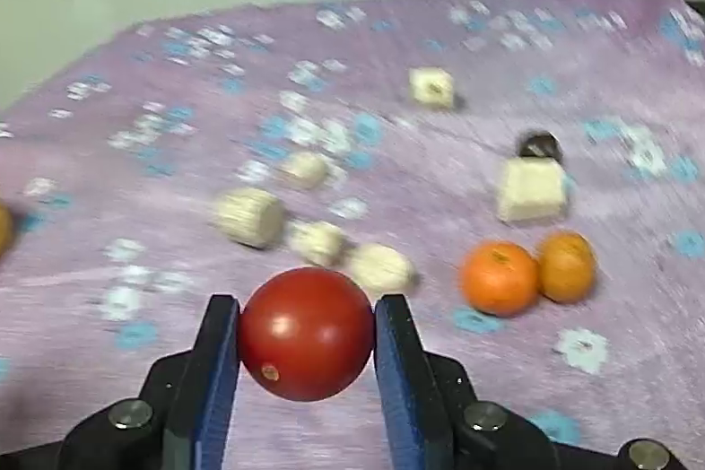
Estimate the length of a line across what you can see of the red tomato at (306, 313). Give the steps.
True span: about 2.9 cm
Edge pixels: (306, 267), (306, 400)
Span in pixels = 400 - 267 = 133 px
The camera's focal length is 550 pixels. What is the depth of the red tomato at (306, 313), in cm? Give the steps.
Distance = focal length * true span / span in pixels = 550 * 2.9 / 133 = 12.0 cm
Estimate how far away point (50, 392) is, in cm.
23.9
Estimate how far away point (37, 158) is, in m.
0.471
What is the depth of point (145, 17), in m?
1.545
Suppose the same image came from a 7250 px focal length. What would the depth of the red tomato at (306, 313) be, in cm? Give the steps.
Distance = focal length * true span / span in pixels = 7250 * 2.9 / 133 = 158.1 cm
